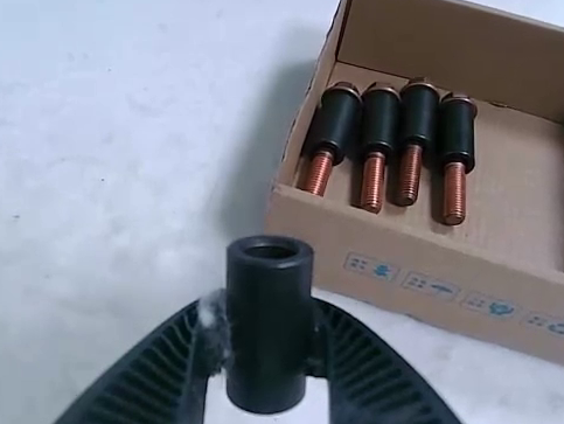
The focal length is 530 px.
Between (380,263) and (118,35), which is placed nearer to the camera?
(380,263)

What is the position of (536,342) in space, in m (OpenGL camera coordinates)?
(0.091, -0.047, -0.186)

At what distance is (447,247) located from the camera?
0.164 metres

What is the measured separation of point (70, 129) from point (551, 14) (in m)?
0.282

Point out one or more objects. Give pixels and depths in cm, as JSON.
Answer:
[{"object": "black sleeve", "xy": [267, 321], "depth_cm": 11.5}, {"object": "cardboard box", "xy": [563, 315], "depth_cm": 17.1}]

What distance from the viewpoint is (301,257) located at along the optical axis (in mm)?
116

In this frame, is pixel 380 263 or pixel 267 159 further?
pixel 267 159

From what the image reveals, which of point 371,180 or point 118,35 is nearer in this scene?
point 371,180

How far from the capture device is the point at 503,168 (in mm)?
244

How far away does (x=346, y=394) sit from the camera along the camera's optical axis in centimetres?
9.6

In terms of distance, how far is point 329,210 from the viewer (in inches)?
6.62

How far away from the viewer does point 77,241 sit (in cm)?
21.1

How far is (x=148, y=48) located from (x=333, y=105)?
10.6cm

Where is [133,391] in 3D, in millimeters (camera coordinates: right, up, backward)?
(-27, -33, -96)

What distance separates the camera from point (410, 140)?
0.232 meters

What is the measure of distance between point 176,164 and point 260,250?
12.2cm

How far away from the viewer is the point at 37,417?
17.2 centimetres

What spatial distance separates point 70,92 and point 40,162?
0.043 meters
